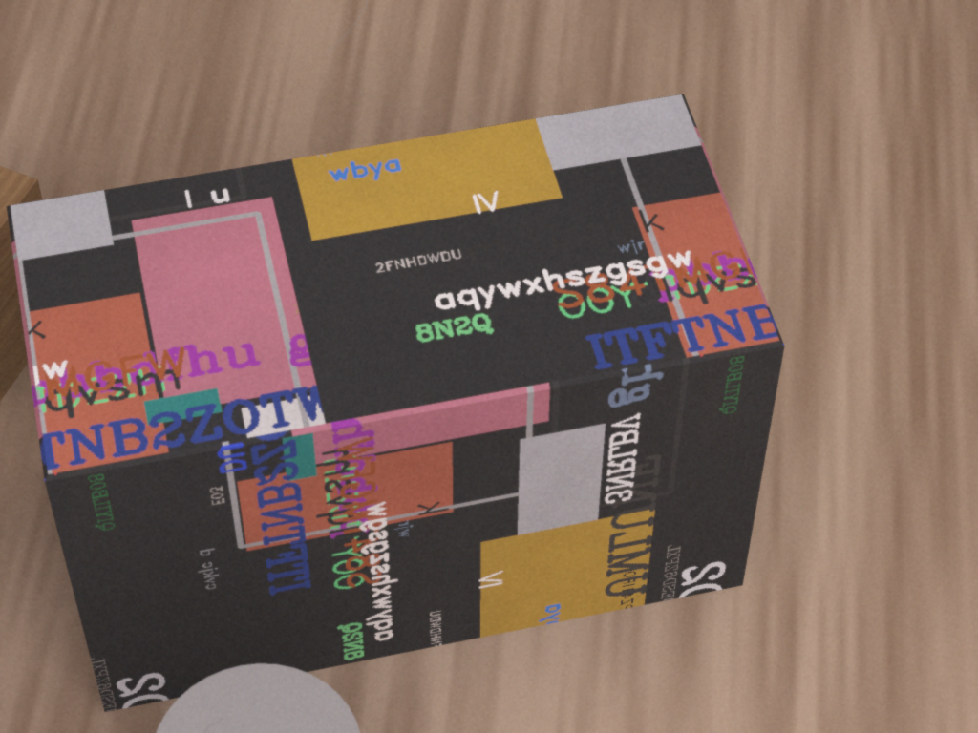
Looking at the spot at [9, 24] and the box at [395, 394], the camera sits closer to the box at [395, 394].
Looking at the spot at [52, 278] and the spot at [635, 96], the camera sits closer to the spot at [52, 278].
Looking at the spot at [715, 393] and the spot at [922, 516], the camera sits closer to the spot at [715, 393].
The direct distance between the spot at [635, 96] and the box at [395, 394] works out to 179 mm.
